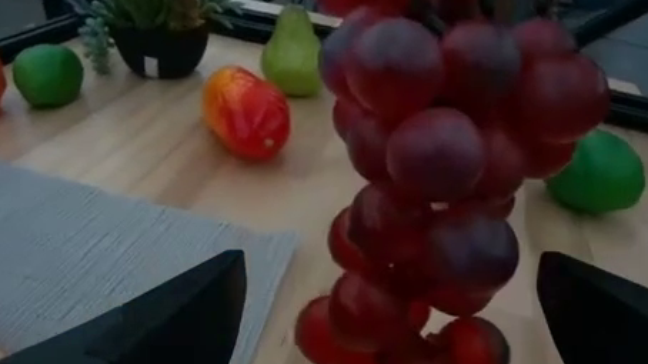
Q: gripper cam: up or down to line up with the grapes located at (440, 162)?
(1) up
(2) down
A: (1)
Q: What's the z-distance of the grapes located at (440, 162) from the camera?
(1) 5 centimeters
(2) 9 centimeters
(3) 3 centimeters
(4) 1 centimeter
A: (2)
